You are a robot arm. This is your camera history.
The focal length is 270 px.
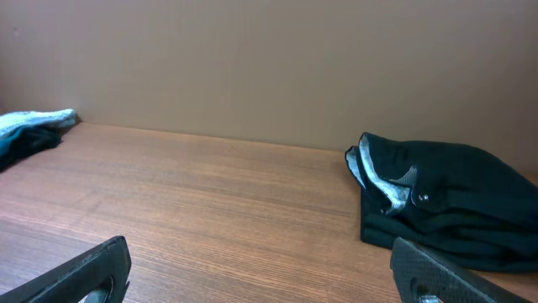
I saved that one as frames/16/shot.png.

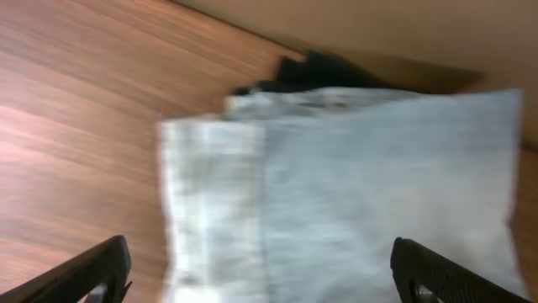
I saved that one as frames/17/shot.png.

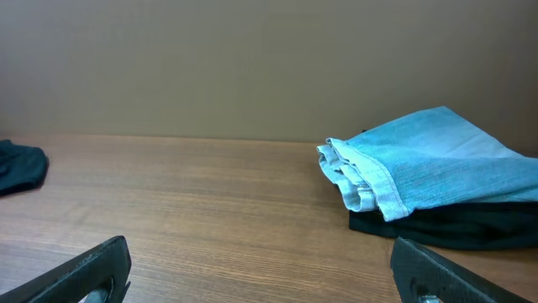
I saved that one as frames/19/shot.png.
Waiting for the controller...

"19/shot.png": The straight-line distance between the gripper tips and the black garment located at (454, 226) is 34 cm.
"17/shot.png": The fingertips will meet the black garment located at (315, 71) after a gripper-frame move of 4 cm right, 3 cm up and 19 cm forward.
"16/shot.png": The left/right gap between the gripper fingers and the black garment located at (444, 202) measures 24 cm right.
